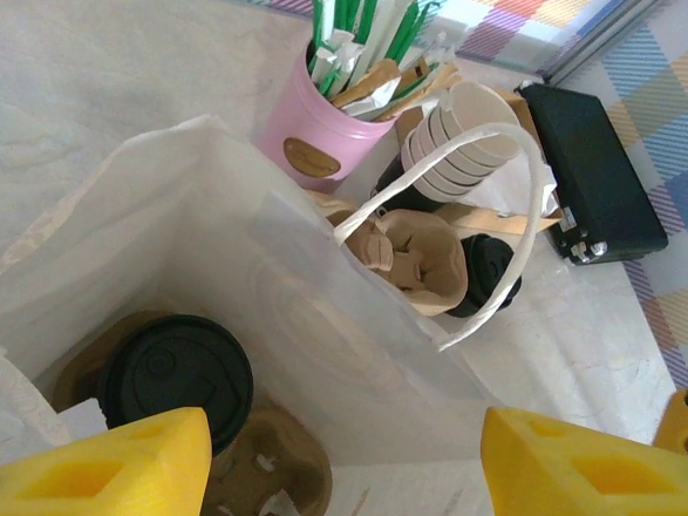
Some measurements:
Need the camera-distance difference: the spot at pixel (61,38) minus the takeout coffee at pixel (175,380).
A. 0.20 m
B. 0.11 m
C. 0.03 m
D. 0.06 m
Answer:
A
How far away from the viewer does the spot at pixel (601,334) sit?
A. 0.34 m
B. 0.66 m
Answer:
B
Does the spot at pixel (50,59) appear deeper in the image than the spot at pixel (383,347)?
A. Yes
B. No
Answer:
A
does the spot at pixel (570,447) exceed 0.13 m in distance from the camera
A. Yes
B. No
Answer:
B
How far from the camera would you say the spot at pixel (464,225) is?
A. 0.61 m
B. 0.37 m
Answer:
A
